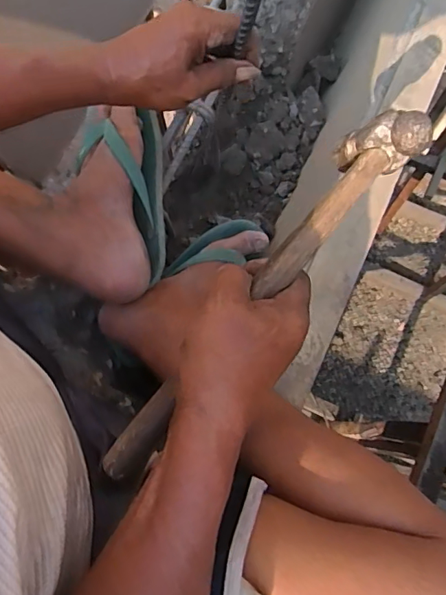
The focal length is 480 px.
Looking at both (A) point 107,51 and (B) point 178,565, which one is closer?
(B) point 178,565

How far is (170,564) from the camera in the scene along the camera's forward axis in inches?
10.26

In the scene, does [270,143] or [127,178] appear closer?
[127,178]

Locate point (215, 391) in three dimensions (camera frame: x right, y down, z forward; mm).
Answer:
(-4, 55, 279)

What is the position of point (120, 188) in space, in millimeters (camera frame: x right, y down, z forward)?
(-110, -117, 514)

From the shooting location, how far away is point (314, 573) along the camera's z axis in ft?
1.010

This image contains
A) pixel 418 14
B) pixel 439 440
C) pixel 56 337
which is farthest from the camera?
pixel 439 440

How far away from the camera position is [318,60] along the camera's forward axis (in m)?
0.836

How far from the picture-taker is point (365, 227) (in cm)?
54.5

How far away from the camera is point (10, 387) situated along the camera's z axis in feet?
0.978

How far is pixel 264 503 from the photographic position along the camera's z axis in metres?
0.368

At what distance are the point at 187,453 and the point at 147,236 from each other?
1.066 ft

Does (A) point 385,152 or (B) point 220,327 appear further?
(A) point 385,152

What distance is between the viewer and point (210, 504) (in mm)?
269

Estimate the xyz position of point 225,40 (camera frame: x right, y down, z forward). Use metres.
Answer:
(0.002, -0.212, 0.392)

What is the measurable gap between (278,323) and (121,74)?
0.243 m

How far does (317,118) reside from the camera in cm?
74.0

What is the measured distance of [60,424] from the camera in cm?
31.6

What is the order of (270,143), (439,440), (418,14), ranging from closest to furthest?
(418,14) → (270,143) → (439,440)

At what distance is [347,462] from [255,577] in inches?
4.17

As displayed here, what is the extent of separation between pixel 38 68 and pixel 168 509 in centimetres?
31.8

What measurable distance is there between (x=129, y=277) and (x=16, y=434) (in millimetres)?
237

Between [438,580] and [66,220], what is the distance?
421 millimetres
